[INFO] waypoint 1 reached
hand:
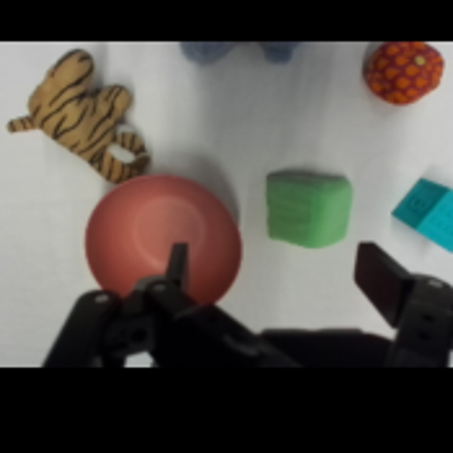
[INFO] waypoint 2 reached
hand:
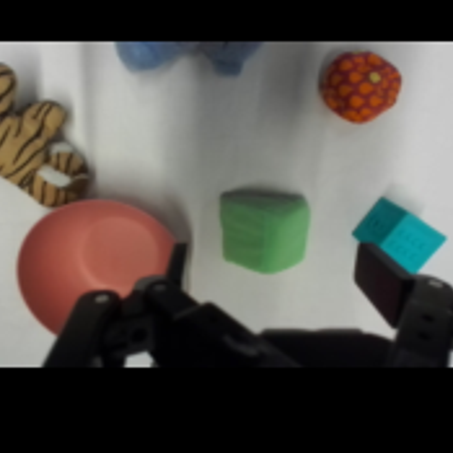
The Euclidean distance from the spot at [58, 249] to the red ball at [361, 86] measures 34.6 cm.
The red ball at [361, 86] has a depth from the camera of 27.0 cm.
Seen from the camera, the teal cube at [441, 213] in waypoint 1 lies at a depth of 34.4 cm.
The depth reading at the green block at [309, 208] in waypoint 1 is 34.6 cm.
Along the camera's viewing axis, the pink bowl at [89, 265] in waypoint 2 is 37.1 cm out.
